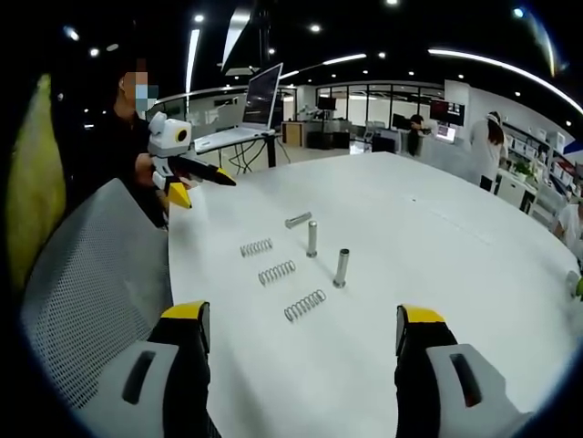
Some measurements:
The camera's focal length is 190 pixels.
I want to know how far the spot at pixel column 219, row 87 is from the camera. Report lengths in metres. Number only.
4.58

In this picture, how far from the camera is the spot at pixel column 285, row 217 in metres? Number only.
0.40

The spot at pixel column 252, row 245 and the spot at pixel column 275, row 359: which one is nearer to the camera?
spot at pixel column 275, row 359

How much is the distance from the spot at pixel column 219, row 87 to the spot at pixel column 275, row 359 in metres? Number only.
6.71

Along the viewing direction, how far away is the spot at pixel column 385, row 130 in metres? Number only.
4.36

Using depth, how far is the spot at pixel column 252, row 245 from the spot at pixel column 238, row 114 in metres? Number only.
5.85

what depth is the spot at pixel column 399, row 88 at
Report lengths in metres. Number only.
4.37

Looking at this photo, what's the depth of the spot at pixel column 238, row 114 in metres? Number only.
4.87

